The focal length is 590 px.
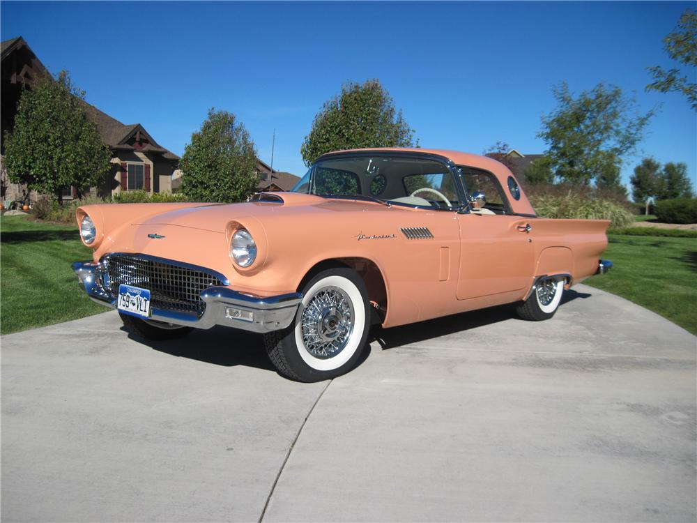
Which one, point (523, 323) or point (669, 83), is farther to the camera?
point (669, 83)

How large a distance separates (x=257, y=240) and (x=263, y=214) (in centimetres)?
30

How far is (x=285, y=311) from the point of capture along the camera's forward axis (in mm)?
3205

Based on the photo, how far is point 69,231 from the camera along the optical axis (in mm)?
16078

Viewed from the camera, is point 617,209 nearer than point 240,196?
Yes

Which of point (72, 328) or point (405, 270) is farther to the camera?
point (72, 328)

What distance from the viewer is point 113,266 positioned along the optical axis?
13.0 ft

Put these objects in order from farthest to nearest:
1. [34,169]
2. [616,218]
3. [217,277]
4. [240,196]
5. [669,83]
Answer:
[240,196] > [616,218] > [34,169] > [669,83] > [217,277]

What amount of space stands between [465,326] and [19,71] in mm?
25045

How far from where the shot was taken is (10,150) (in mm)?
16531

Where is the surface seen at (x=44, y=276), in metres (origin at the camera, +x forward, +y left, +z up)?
(7.81, 4.01, -0.20)

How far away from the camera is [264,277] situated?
3252 millimetres

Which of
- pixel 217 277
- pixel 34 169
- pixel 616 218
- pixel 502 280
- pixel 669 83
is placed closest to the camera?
pixel 217 277

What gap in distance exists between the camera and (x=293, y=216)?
3.46 meters

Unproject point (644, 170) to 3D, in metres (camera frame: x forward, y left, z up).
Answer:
(56.47, -28.28, 8.69)

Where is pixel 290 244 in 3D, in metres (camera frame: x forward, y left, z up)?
(3.28, 0.32, 0.09)

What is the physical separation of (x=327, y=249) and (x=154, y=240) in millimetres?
1126

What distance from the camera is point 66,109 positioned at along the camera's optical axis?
17406mm

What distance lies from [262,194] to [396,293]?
1.39 metres

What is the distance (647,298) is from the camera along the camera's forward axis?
7273mm

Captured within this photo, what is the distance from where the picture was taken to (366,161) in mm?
4980

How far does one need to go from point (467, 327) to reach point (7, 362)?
3.73 m

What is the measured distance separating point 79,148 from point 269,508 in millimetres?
17156
